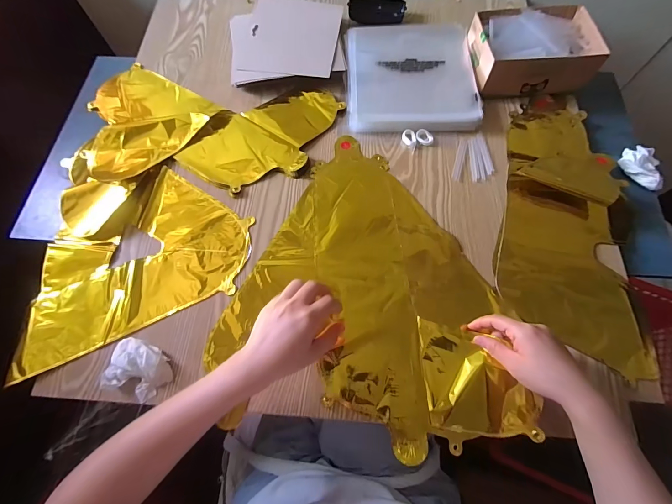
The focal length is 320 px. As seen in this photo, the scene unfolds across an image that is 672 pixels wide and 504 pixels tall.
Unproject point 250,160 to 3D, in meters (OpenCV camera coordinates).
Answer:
(-0.137, -0.147, 0.516)

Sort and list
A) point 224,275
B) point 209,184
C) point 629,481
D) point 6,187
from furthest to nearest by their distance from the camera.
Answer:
point 6,187, point 209,184, point 224,275, point 629,481

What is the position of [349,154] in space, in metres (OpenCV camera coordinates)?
(0.023, -0.160, 0.524)

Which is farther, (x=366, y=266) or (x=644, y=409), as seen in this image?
(x=644, y=409)

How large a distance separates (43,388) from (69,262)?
0.559 feet

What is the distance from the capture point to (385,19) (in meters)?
0.641

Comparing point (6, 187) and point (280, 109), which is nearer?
point (280, 109)

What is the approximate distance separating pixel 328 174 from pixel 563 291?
368 millimetres

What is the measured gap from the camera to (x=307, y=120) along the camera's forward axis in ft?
1.802

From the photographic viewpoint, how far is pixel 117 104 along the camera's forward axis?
0.601 meters

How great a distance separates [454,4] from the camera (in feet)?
2.185

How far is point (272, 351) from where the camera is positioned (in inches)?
12.57

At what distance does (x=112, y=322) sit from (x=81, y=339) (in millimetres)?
45

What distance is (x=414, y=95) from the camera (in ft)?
1.784

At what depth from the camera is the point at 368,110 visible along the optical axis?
53.1cm

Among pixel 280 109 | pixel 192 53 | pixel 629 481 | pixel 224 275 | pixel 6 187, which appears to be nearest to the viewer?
pixel 629 481

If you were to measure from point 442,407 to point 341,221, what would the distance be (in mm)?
279

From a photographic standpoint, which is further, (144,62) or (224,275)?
(144,62)

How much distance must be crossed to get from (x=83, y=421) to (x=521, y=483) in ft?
3.125

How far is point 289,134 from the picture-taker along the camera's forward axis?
0.542 metres

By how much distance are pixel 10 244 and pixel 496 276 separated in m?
1.204

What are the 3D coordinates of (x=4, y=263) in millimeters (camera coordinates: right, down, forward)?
(-902, 32, 871)

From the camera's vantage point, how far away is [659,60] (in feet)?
4.045
